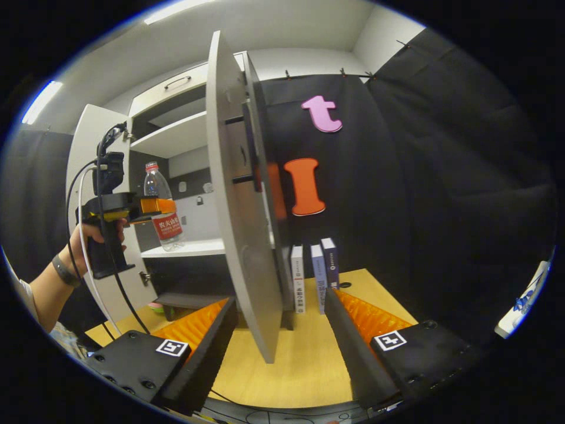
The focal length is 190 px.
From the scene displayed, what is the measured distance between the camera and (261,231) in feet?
1.263

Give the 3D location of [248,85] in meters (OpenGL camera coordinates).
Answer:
(-0.101, 0.449, -0.456)

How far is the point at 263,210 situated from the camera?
1.469ft

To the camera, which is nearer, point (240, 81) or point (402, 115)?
point (240, 81)

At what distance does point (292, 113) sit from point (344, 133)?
1.009 feet

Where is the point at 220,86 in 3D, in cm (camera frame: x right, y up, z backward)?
(-9.7, 23.5, -23.2)

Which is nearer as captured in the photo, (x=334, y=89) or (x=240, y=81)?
(x=240, y=81)

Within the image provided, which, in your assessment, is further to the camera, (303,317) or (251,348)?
(303,317)

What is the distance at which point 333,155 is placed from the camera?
0.914m

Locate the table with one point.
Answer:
(302, 364)

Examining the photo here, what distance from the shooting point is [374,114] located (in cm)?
88.0

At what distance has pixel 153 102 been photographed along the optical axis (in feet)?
1.572

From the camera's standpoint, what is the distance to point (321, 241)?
725mm

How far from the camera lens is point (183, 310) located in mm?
664

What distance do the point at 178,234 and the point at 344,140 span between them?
92.0 cm

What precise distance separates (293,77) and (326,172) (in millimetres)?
776

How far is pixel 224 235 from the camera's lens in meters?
0.220

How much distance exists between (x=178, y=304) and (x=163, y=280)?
0.167 meters
